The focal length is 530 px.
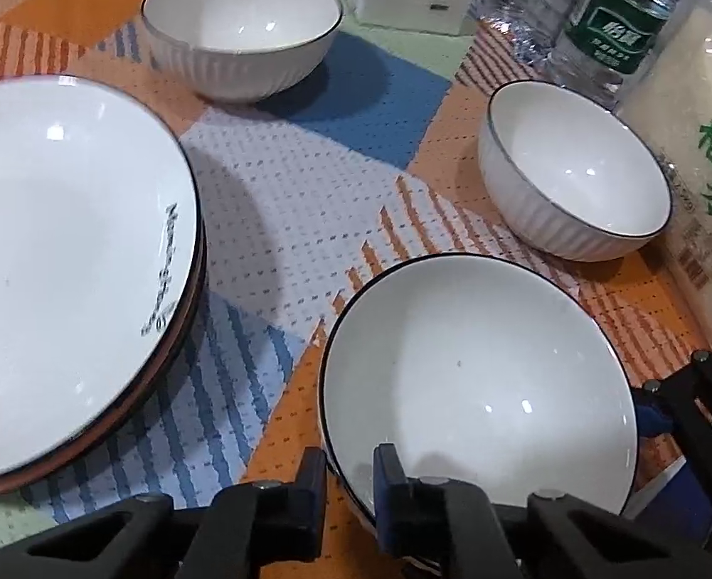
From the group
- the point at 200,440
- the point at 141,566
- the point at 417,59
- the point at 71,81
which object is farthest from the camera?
the point at 417,59

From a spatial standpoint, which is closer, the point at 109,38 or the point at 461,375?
the point at 461,375

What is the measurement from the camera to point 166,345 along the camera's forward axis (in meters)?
0.173

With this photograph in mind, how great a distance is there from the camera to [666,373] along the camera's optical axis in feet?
0.875

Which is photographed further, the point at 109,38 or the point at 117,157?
the point at 109,38

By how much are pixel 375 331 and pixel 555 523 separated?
112 mm

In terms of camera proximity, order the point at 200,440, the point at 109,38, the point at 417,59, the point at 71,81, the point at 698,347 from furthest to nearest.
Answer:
1. the point at 417,59
2. the point at 109,38
3. the point at 698,347
4. the point at 71,81
5. the point at 200,440

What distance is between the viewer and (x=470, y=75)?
0.385 meters

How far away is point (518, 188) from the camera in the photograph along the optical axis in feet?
0.803

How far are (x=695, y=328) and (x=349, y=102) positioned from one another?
0.864 feet

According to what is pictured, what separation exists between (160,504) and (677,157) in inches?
12.02

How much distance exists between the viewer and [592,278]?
29.3 cm

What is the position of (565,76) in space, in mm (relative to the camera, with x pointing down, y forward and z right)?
(-162, 354, 155)

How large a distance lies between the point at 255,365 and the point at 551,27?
0.350 m

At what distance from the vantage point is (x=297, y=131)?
307 mm

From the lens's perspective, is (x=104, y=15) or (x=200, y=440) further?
(x=104, y=15)

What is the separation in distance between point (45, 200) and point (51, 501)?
13.4 cm

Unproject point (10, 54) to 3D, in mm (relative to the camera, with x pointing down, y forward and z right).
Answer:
(-183, 306, -254)

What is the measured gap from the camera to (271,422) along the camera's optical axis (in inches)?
8.31

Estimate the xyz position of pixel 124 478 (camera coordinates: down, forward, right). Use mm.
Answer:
(73, 185, -91)

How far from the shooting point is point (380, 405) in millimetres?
186

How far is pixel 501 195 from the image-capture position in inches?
10.28

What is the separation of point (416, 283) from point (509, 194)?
9.3 cm
